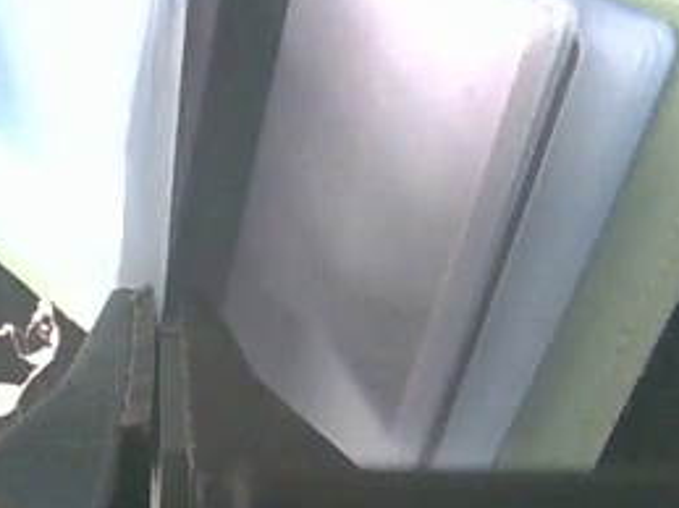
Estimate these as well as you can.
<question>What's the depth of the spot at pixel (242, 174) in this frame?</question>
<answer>Approx. 0.172 metres</answer>
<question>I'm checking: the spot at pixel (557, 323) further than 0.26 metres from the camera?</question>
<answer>No</answer>
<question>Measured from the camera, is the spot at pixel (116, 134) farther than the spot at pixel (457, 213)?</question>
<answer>Yes</answer>
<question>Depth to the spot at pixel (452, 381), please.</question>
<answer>Approx. 0.165 metres</answer>
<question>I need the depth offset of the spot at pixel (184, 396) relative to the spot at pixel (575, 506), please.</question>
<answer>Approx. 0.068 metres</answer>
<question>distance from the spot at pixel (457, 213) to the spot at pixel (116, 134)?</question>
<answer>Approx. 0.063 metres</answer>
